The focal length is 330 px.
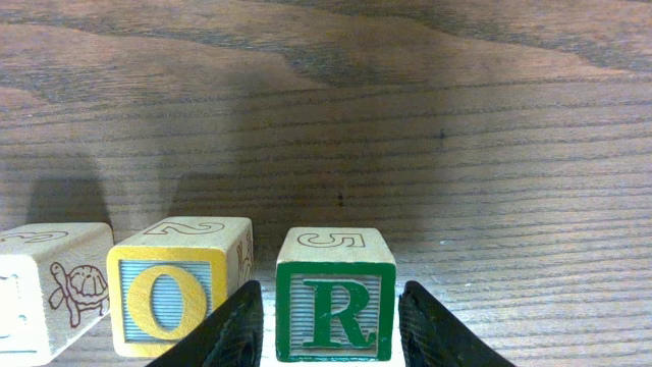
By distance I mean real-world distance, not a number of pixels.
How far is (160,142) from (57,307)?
5.2 centimetres

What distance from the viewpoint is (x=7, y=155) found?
0.345 feet

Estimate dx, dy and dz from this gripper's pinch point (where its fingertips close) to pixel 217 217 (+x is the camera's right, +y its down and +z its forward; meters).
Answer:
(-0.035, -0.023, 0.012)

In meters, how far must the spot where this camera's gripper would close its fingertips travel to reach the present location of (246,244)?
0.03

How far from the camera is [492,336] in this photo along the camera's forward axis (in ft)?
0.38

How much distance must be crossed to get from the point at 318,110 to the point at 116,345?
84 mm

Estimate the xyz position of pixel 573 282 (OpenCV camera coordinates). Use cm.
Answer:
(8.5, 3.4, 11.4)

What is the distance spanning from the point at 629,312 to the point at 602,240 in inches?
1.15

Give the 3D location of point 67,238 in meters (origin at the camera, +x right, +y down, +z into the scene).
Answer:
(-0.074, 0.015, 0.093)

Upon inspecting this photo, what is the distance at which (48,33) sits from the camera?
3.94 inches

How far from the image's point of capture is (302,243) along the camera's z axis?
9.3cm

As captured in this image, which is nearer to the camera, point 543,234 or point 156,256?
point 156,256

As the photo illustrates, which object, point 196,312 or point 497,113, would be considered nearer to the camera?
point 196,312

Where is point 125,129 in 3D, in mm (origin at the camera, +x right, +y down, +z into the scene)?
(-64, -17, 105)

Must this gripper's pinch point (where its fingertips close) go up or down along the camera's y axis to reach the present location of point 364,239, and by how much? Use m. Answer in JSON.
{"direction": "up", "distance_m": 0.017}

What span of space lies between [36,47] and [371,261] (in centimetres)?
11.9

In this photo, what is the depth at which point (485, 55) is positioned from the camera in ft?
0.34

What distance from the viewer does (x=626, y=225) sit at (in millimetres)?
111

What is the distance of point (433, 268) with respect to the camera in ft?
0.37

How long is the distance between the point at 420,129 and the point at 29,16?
0.409 feet

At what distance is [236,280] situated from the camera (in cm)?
9.0

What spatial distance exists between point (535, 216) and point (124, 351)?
12.8cm

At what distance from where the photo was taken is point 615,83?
0.10 meters

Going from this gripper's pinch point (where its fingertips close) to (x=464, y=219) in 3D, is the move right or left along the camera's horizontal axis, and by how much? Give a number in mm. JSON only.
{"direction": "right", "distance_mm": 46}
